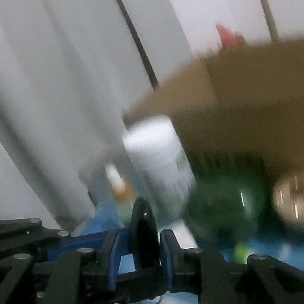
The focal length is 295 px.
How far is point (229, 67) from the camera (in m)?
0.45
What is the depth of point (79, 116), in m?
1.34
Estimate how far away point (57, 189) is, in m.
1.25
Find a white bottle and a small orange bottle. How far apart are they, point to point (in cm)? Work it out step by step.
White bottle: pixel (158, 159), depth ≈ 27.6 cm
Small orange bottle: pixel (121, 188), depth ≈ 28.0 cm
Gap across the image ≈ 4.4 cm
Depth gap = 28.0 - 27.6 = 0.4 cm
Straight-line distance = √(gap across the image² + depth gap²) = √(4.4² + 0.4²) = 4.4 cm
